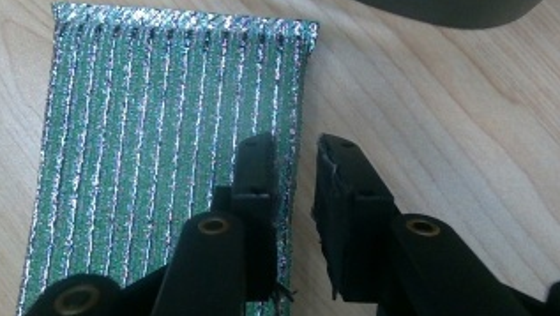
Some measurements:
Need to know how much deeper the pouch at (166,150) is than pixel (348,196). Answer: The gap is 4 cm.
How far away from the viewer does pixel (416,67) sit? Answer: Maybe 15 cm.
Tell me which of pixel (294,135) and pixel (491,82) sits nearer to the lens. Answer: Pixel (294,135) sits closer.
What is the direct line distance between pixel (416,67) and the pouch at (166,150)? Answer: 10 cm or so.
How far off is pixel (294,135) from pixel (166,113)? Answer: It comes to 4 cm.
What's the depth to pixel (166,113)? Answer: Around 12 cm.
In the actual world, pixel (491,82) is how far from pixel (523,260)? Answer: The distance is about 7 cm.
